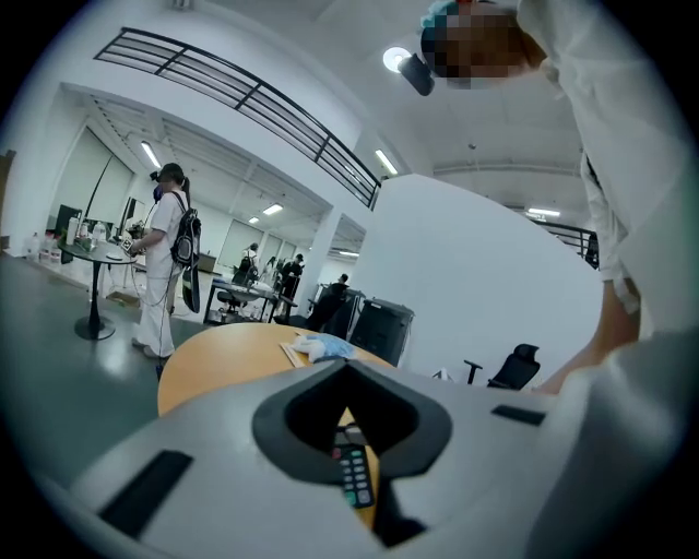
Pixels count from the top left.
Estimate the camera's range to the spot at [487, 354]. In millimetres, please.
I'd say 1438 millimetres.

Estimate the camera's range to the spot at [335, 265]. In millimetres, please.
I'd say 5691 millimetres.

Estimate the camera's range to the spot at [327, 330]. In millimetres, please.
I'd say 2079 millimetres.

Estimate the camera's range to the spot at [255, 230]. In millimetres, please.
I'd say 5193 millimetres.

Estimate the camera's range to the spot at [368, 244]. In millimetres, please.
I'd say 3043 millimetres.

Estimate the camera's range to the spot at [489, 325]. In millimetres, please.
I'd say 1511 millimetres.

